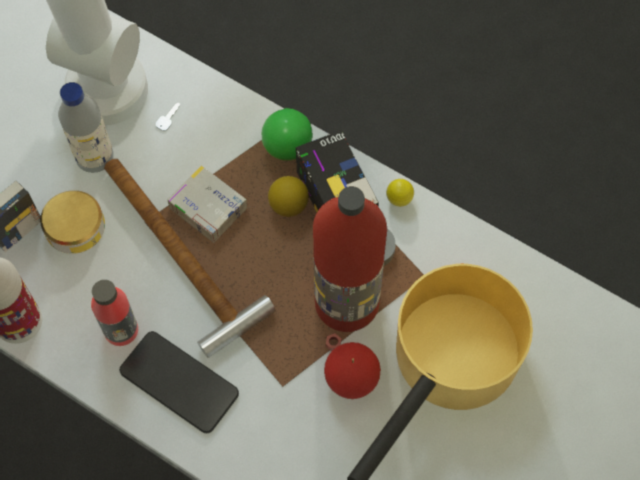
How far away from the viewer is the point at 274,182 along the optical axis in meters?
1.63

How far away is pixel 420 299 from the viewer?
1581mm

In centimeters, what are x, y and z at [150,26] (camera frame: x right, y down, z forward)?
(-40.1, -50.6, 280.0)

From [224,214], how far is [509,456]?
1.645ft

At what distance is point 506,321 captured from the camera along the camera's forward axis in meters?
1.59

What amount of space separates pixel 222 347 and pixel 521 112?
1347mm

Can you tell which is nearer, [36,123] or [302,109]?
[36,123]

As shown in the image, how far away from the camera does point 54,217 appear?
1.62m

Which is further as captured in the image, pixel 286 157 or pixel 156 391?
pixel 286 157

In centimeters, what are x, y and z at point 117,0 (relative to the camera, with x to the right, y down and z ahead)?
(-48.5, -57.4, 283.2)

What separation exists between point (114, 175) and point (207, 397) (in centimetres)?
35.0

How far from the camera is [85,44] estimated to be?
157.1cm

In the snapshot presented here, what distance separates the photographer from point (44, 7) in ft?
5.95

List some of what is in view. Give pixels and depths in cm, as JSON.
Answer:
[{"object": "bottle", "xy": [348, 260], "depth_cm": 137.5}]

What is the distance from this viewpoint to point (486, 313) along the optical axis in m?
1.59

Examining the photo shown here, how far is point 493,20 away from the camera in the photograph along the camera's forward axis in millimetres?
2803

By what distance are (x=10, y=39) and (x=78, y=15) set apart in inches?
12.83

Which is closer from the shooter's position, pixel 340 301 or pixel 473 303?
pixel 340 301
